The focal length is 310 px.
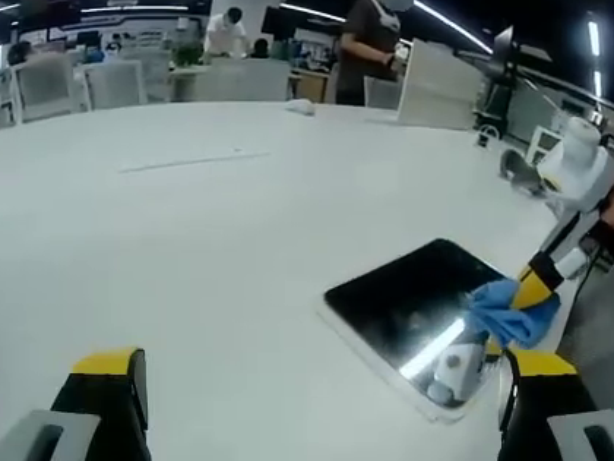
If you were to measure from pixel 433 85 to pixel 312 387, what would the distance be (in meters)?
1.349

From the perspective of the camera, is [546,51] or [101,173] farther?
[546,51]

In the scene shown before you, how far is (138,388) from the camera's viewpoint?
80mm

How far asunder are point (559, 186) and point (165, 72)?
2947mm

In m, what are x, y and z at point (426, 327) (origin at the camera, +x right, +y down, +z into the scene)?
(0.113, 0.093, 0.272)

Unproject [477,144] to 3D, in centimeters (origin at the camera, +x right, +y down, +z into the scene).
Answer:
(79.0, -40.5, 125.4)

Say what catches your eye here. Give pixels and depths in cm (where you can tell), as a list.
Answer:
- mirror (415, 299)
- cloth (510, 315): 25.7 cm

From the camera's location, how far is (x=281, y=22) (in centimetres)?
348.8

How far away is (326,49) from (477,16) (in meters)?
2.687

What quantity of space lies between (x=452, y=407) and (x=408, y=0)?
78.54 inches

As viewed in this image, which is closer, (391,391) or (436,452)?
(436,452)

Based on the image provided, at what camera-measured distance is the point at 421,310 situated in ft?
0.954

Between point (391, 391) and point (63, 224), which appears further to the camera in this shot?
point (63, 224)

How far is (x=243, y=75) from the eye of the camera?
2.259 m

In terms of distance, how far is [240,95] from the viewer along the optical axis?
2334 millimetres

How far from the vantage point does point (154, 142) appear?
2.070 ft

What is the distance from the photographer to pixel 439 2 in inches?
146.90

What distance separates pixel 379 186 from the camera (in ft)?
1.896
